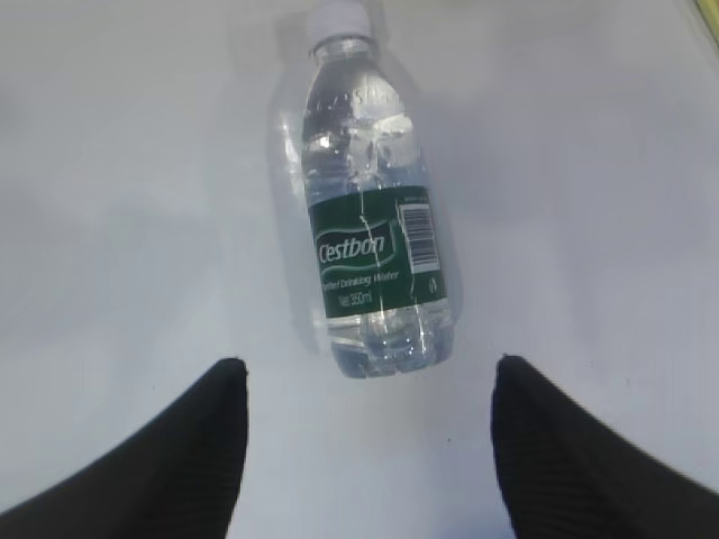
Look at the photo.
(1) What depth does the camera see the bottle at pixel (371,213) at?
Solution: 9.6 in.
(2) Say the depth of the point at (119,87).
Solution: 11.7 in.
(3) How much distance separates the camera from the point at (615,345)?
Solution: 12.0 in.
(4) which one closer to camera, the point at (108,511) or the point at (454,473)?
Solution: The point at (108,511).
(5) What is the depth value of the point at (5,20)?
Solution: 11.6 in.
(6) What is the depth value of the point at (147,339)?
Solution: 11.4 in.
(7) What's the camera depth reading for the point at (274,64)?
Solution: 11.9 in.
